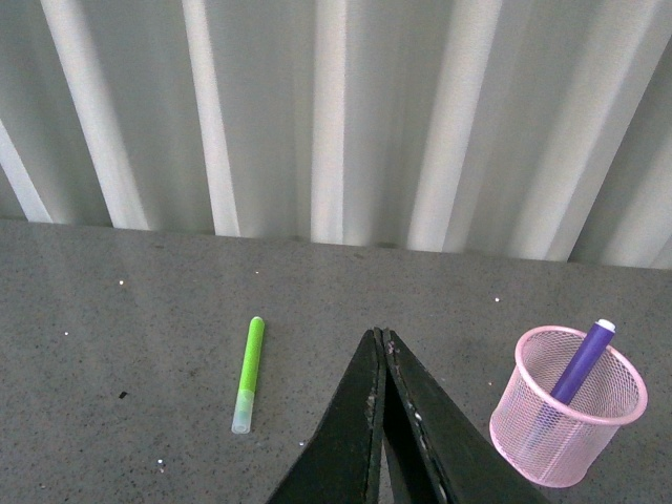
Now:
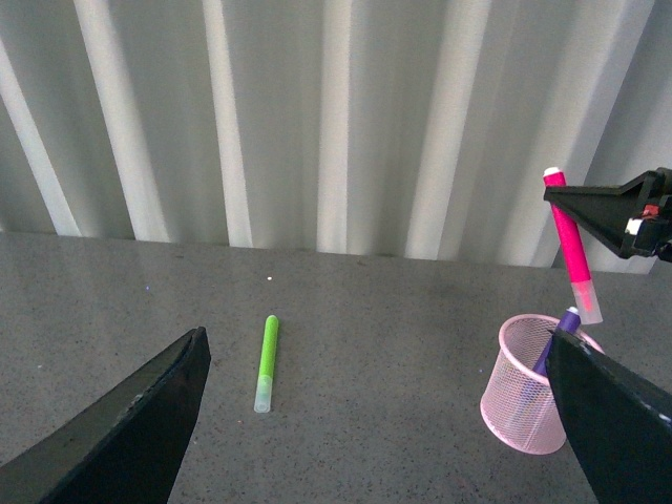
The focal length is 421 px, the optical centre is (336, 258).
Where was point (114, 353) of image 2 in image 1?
[78, 360]
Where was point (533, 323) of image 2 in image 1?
[555, 337]
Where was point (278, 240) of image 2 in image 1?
[268, 230]
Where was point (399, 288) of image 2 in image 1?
[400, 284]
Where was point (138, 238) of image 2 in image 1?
[115, 225]
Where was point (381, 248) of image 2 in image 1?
[381, 238]
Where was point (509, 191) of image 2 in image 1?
[524, 178]
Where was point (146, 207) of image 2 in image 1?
[122, 192]
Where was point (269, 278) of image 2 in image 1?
[256, 273]
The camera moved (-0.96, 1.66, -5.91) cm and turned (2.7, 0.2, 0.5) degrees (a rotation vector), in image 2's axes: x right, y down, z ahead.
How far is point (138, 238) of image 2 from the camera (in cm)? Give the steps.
Match in image 1: (115, 225)
Lens distortion: small
Without the rotation = (115, 225) rotated by (-2.7, -0.2, -0.5) degrees = (113, 247)
Parallax in x = 113 − 138 = -25 px
Pixels from centre = 113 − 336 = -223 px
Depth = (focal length × move right − pixels from centre × move ahead) ÷ parallax = (421 × (-0.96) − (-223) × (-5.91)) ÷ (-25) = (-404.16 − 1317.93) ÷ (-25) = -1722.09 ÷ (-25) = 68.9 cm
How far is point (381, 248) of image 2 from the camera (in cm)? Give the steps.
Match in image 1: (381, 238)
Lens distortion: small
Without the rotation = (381, 238) rotated by (-2.7, -0.2, -0.5) degrees = (379, 257)
Parallax in y = 257 − 248 = 9 px, too small to triangulate
Depth by eye ≈ 70.1 cm
